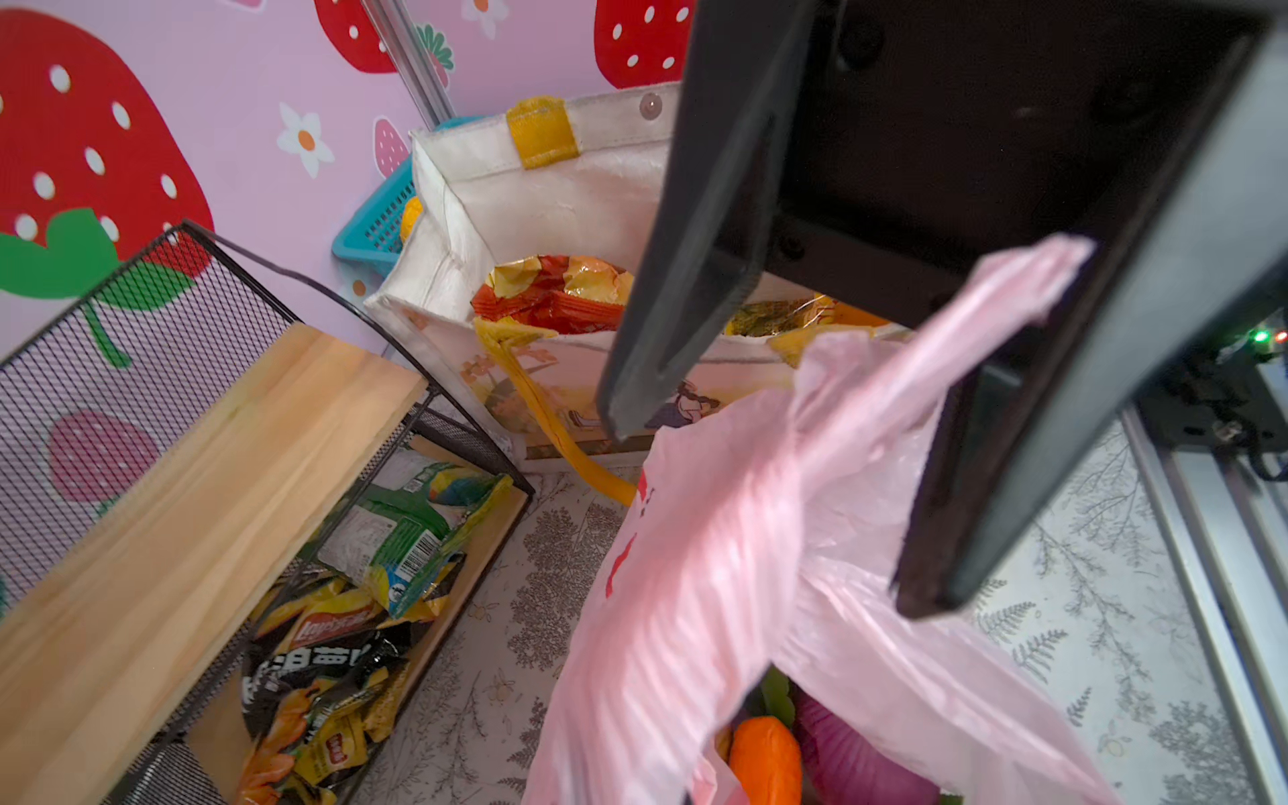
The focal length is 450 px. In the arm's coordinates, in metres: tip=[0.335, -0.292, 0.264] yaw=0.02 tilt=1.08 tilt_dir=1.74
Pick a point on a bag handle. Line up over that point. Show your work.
Bag handle: at (503, 333)
Where the gripper would land: (686, 708)
Offset right in the image ~ -0.069 m
Offset up in the image ~ 0.144 m
Image right, in the arm's axes = (cos(yaw), sin(yaw)) = (cos(0.02), sin(0.02)) = (1.000, 0.020)
Image up, in the arm's axes = (-sin(yaw), cos(yaw)) = (-0.020, 1.000)
Move = offset right * image right + offset up * image up = -0.069 * (1.000, 0.020) + 0.144 * (-0.020, 1.000) = (-0.072, 0.143) m
Target = tip + move = (0.335, -0.292) + (-0.072, 0.143) = (0.263, -0.149) m
Length of the move = sqrt((-0.072)**2 + 0.143**2) = 0.160 m
Lined up to begin with (within 0.02 m)? 0.160 >= 0.02, so no
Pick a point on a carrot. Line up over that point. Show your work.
Carrot: at (767, 750)
Where the gripper would land: (686, 708)
Offset right in the image ~ 0.025 m
Offset up in the image ~ -0.013 m
Image right, in the arm's axes = (cos(yaw), sin(yaw)) = (cos(0.02), sin(0.02)) = (1.000, 0.020)
Image up, in the arm's axes = (-sin(yaw), cos(yaw)) = (-0.020, 1.000)
Move = offset right * image right + offset up * image up = 0.025 * (1.000, 0.020) + (-0.013) * (-0.020, 1.000) = (0.025, -0.012) m
Target = tip + move = (0.335, -0.292) + (0.025, -0.012) = (0.360, -0.304) m
Length of the move = sqrt(0.025**2 + (-0.012)**2) = 0.028 m
Lined up to begin with (within 0.02 m)? 0.028 >= 0.02, so no
